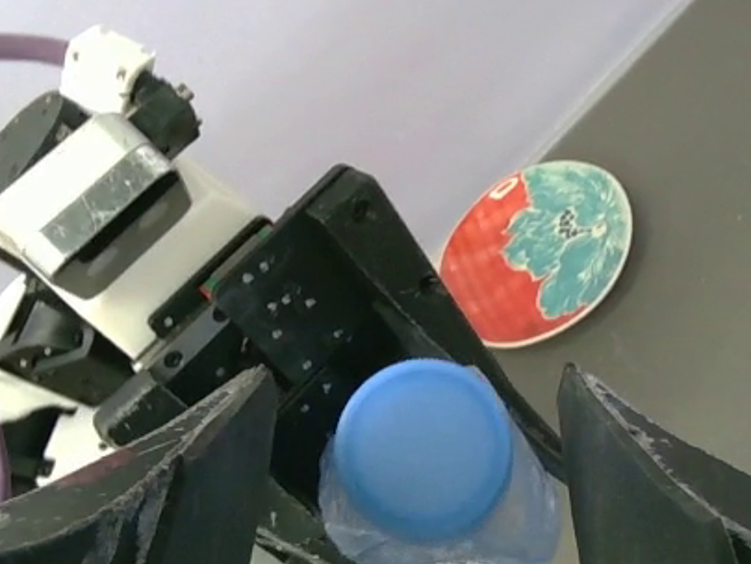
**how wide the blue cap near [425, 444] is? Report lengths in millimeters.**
Around 31 millimeters across.

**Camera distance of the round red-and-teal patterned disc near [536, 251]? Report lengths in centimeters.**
Around 74.9 centimeters.

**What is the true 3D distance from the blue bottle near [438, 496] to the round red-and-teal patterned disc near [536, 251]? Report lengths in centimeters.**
Estimated: 63.7 centimeters.

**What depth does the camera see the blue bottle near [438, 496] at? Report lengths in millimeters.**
The blue bottle near [438, 496] sits about 124 millimeters away.

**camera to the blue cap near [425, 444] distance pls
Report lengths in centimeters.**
About 12.6 centimeters.

